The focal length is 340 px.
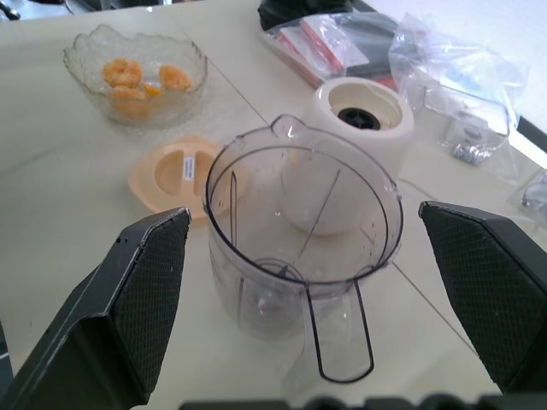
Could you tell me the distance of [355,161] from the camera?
10.20 inches

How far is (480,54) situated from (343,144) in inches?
20.30

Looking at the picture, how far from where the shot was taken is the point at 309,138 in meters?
0.267

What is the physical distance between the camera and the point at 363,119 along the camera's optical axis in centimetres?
36.6

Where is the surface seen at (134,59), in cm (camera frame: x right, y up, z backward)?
(-21.1, 22.3, -51.6)

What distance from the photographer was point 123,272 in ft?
0.206

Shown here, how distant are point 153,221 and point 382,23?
74.4 cm

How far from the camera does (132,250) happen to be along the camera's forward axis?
0.224 ft

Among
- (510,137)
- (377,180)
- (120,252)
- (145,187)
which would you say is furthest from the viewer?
(510,137)

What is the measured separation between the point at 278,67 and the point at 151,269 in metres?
0.614

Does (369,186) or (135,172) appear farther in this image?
(135,172)

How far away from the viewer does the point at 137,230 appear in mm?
76

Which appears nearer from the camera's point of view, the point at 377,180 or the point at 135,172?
the point at 377,180

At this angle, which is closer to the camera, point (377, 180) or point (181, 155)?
point (377, 180)

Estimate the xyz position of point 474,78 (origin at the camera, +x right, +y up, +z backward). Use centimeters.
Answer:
(35.8, 22.5, -59.9)

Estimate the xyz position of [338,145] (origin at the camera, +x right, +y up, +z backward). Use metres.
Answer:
(0.051, 0.046, -0.263)

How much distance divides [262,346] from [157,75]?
0.426m

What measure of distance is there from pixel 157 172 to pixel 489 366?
0.396 meters

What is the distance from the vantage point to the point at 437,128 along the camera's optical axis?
0.582 meters

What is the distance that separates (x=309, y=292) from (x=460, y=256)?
0.105 meters

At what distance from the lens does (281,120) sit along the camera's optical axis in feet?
0.838

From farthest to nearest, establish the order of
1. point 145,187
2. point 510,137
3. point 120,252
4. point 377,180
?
1. point 510,137
2. point 145,187
3. point 377,180
4. point 120,252

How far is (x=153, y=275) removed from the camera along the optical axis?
0.239 feet
